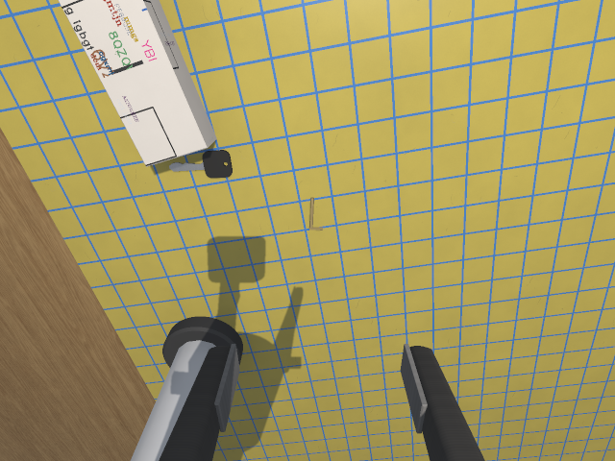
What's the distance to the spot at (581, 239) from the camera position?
35 cm or so.

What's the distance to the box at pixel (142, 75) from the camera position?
25 cm or so.

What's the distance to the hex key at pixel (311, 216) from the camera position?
34 cm or so.

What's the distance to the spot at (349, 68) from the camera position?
28 cm or so.

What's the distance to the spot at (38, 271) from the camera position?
118 cm or so.

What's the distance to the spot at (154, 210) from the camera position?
34 cm or so.

